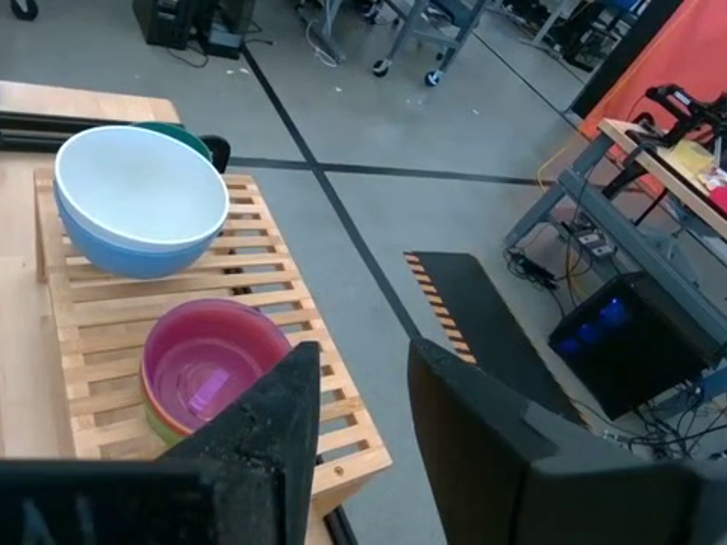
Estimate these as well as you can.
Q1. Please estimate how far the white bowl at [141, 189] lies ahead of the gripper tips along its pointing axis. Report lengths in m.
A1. That'd be 0.392 m.

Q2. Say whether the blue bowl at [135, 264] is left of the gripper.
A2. Yes.

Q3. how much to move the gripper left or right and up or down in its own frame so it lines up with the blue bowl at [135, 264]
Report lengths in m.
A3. The sideways and vertical offset from the gripper's axis to the blue bowl at [135, 264] is 0.164 m to the left and 0.083 m down.

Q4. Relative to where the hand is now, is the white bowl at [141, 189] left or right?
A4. Left, that's it.

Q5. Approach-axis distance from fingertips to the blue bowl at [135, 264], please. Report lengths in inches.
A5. It's 11.8 in.

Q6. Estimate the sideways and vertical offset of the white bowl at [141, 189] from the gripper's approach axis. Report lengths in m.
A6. The gripper should go 0.183 m to the left and 0.036 m down.

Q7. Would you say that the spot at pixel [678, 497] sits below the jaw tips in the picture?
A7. Yes.

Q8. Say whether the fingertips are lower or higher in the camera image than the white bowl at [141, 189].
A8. In the camera image, the fingertips appear lower than the white bowl at [141, 189].

